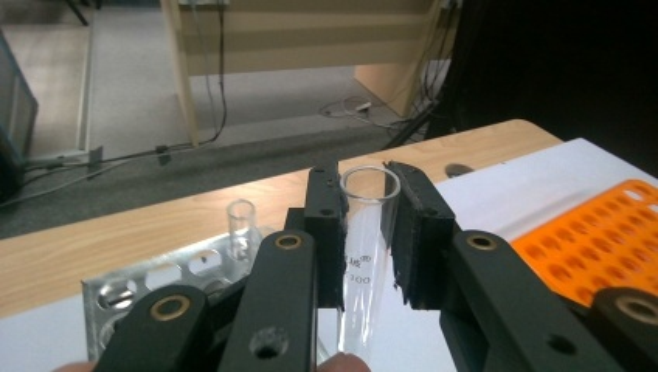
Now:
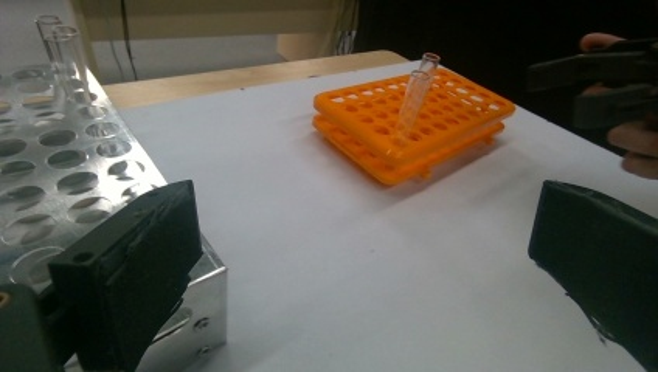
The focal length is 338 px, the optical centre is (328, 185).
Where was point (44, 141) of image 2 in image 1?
out of view
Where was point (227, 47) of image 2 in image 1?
[306, 72]
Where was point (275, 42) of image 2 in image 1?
[353, 68]
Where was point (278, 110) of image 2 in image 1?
hidden
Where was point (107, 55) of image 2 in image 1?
[202, 88]
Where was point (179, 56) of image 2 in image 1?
[261, 82]
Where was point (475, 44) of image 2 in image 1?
[601, 89]
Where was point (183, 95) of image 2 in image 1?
hidden
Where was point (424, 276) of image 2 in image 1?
out of view
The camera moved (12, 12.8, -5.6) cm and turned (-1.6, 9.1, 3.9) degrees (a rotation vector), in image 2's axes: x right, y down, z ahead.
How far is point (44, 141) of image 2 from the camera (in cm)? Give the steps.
In image 1: out of view, so can't triangulate
Estimated depth ≈ 19.5 cm
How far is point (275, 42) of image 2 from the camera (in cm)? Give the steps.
In image 1: (353, 68)
Lens distortion: small
With the camera's turn undone = (353, 68) rotated by (1.6, -9.1, -3.9) degrees = (291, 57)
Disparity in x = 291 - 275 = 16 px
Pixels from centre = 291 - 328 = -37 px
Depth = (focal length · move right - pixels from centre · move ahead) / disparity = (338 · 12 - (-37) · (-5.6)) / 16 = (4056 - 207.2) / 16 = 3848.8 / 16 = 240.6 cm
